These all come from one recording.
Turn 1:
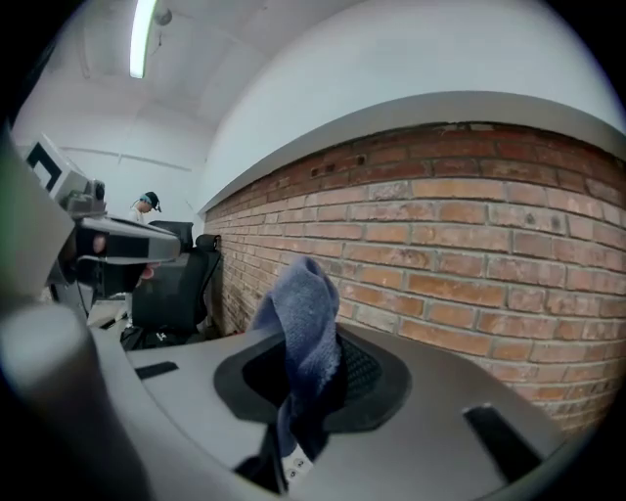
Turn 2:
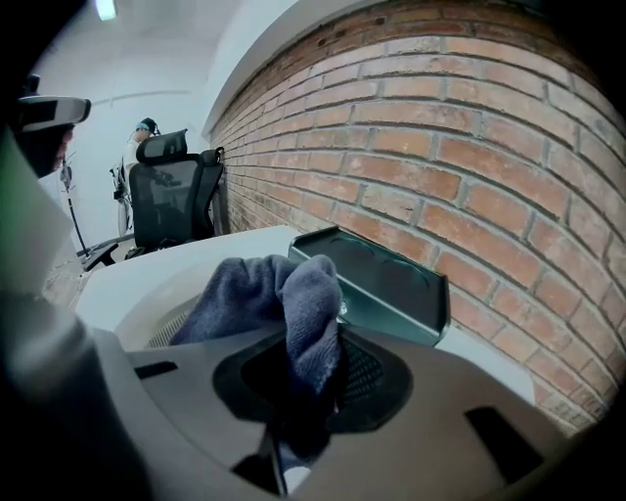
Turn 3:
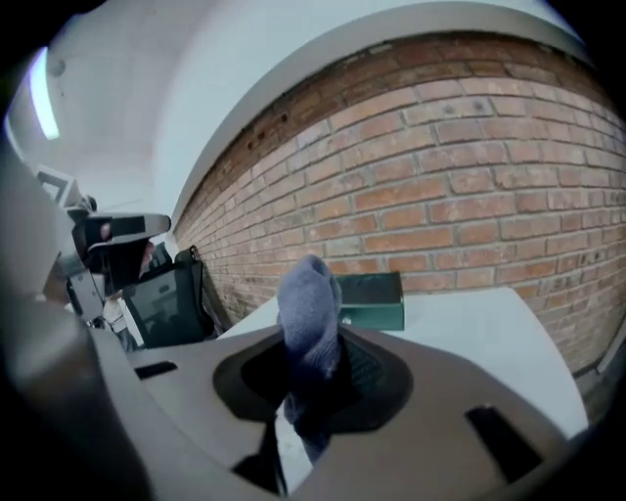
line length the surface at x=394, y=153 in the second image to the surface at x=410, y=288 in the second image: 23.5cm
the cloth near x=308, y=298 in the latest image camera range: 8.8cm
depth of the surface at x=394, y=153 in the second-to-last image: 22.4cm
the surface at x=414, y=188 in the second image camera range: 21.9cm
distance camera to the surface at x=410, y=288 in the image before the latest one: 18.7cm
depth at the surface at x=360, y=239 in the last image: 40.7cm
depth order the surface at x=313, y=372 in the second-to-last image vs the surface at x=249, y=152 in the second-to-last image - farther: the surface at x=249, y=152 in the second-to-last image
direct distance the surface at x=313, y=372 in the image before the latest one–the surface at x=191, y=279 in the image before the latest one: 27.5cm
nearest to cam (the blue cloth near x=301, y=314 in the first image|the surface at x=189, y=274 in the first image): the blue cloth near x=301, y=314 in the first image
